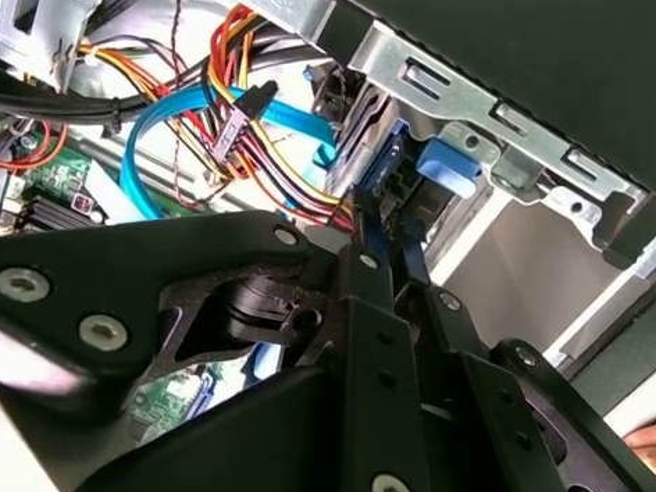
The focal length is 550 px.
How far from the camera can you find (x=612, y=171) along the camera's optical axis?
0.138m

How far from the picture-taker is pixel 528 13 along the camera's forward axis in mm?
119

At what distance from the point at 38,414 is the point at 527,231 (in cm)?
23.4

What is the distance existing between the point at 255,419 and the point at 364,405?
0.015 metres

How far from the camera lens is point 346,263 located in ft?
0.379

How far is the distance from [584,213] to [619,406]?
6.2 cm

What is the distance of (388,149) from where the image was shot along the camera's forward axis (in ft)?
0.533

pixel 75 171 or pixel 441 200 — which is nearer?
pixel 441 200

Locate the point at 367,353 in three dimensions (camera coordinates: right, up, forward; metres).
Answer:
(0.006, -0.017, 0.087)

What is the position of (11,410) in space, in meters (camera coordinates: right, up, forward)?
(-0.039, -0.020, 0.066)

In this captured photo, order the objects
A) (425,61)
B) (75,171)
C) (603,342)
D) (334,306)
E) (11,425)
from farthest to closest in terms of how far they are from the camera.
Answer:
(75,171)
(603,342)
(425,61)
(334,306)
(11,425)

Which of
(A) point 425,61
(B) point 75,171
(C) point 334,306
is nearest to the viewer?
(C) point 334,306

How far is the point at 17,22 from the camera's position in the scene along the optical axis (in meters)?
0.237

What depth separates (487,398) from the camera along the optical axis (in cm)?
9.2

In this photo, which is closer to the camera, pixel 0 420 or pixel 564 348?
pixel 0 420

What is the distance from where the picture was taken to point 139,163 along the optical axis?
1.043 feet

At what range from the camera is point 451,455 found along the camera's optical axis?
86mm

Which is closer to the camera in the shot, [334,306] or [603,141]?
[334,306]

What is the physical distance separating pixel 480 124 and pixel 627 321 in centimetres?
7.3

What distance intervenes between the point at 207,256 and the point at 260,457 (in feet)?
0.121

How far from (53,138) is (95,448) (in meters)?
0.278

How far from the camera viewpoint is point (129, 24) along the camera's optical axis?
281mm

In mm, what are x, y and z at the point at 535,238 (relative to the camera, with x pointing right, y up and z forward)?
(94, 3, 248)
